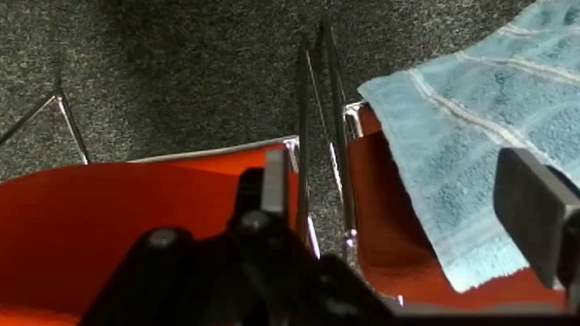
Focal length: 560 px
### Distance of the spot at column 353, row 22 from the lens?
96.1 cm

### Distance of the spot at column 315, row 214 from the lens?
112.8 cm

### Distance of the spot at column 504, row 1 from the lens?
93.5 cm

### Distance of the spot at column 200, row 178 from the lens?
52.0 cm

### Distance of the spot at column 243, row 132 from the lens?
105.6 cm

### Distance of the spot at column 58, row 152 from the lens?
108.8 cm

